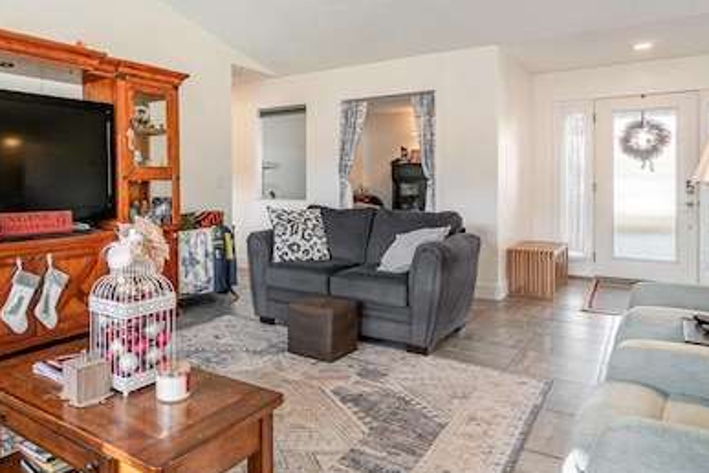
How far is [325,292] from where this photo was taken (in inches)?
155

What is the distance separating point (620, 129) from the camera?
6253mm

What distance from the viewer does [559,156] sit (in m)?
6.57

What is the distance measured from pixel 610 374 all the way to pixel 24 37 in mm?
3708

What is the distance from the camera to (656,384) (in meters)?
1.94

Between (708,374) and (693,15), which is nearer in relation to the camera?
(708,374)

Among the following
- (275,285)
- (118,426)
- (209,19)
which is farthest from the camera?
(209,19)

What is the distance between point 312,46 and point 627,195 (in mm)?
4016

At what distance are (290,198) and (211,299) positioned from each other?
7.05 feet

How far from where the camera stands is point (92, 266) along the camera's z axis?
3.45m

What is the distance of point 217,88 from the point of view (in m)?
5.32

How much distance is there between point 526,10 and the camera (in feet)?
14.2

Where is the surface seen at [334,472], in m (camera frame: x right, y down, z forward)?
(-0.10, 0.94, 2.17)

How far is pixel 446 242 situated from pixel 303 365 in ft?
4.36

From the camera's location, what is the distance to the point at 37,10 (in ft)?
11.7

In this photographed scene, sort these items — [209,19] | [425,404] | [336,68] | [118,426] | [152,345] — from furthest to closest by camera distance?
1. [336,68]
2. [209,19]
3. [425,404]
4. [152,345]
5. [118,426]

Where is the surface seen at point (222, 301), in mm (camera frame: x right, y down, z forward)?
(-1331, 624, 4964)

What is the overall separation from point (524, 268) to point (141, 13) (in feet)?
15.0

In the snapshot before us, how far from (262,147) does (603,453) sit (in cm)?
610

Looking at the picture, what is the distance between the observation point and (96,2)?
4.01 metres

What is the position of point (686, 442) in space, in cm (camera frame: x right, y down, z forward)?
(70, 43, 125)

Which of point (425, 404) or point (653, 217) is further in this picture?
point (653, 217)

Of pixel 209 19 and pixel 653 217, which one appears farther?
pixel 653 217
